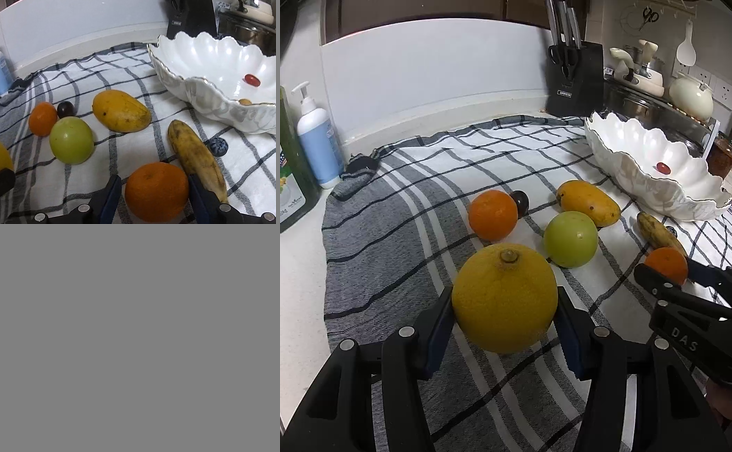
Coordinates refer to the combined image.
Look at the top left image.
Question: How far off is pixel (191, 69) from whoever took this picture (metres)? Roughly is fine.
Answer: 0.28m.

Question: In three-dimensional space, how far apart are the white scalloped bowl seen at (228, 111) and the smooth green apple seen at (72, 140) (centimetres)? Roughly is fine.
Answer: 15cm.

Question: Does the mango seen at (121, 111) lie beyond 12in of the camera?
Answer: No.

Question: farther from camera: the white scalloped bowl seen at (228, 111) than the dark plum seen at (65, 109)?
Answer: No.

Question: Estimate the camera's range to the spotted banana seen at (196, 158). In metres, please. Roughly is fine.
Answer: 0.12m.

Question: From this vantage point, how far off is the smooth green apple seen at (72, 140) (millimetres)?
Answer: 135mm.

